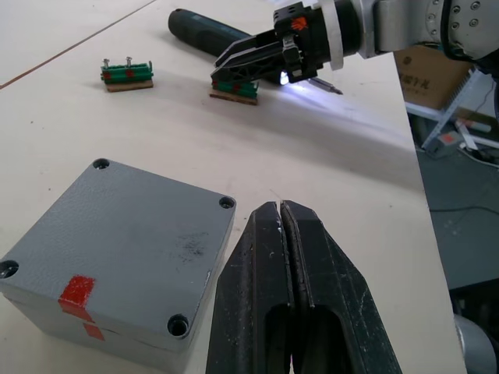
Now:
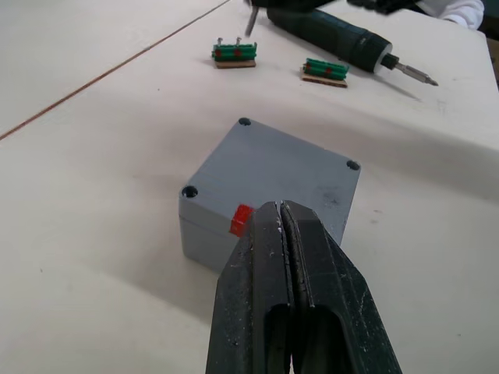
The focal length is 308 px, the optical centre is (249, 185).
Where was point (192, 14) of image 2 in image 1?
[85, 32]
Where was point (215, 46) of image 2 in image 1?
[102, 68]
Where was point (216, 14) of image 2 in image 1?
[113, 31]
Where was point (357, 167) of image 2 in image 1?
[232, 204]
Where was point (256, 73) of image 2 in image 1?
[153, 94]
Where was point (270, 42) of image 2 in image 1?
[172, 59]
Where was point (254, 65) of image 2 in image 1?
[151, 85]
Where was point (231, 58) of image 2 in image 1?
[123, 80]
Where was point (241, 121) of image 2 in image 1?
[96, 164]
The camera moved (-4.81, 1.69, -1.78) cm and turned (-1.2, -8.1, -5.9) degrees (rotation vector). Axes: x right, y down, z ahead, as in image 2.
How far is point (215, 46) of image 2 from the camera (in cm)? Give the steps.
Same point in image 1: (102, 68)
Lens distortion: small
With the camera's turn undone = (102, 68) rotated by (1.2, 8.1, 5.9) degrees = (164, 55)
Parallax in x = 164 - 215 = -51 px
Pixels from centre = 164 - 249 = -85 px
Depth = (focal length × move right - pixels from centre × move ahead) / parallax = (308 × (-4.81) - (-85) × (-1.78)) / (-51) = (-1481.48 - 151.3) / (-51) = -1632.78 / (-51) = 32.0 cm
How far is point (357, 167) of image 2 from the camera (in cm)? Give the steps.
Same point in image 1: (232, 204)
Lens distortion: small
With the camera's turn undone = (232, 204) rotated by (1.2, 8.1, 5.9) degrees = (274, 198)
Parallax in x = 274 - 357 = -83 px
Pixels from centre = 274 - 249 = 25 px
Depth = (focal length × move right - pixels from centre × move ahead) / parallax = (308 × (-4.81) - 25 × (-1.78)) / (-83) = (-1481.48 - (-44.5)) / (-83) = -1436.98 / (-83) = 17.3 cm
